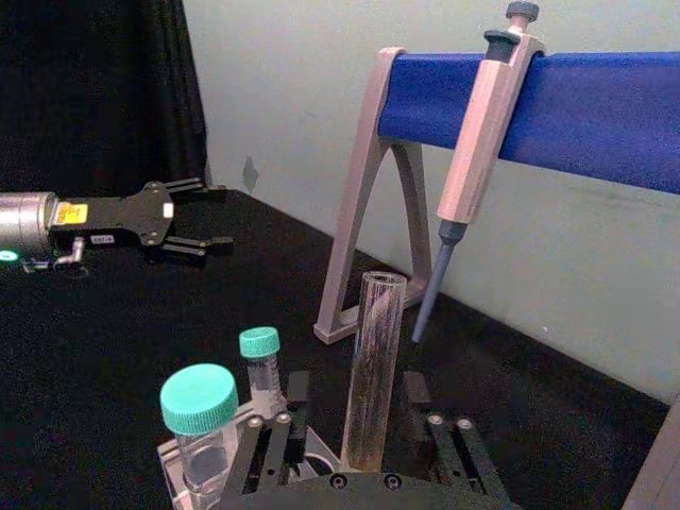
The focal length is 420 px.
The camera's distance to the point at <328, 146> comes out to 625 millimetres.
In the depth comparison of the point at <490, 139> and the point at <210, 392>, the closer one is the point at <210, 392>.
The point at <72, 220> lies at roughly 355 millimetres from the camera.
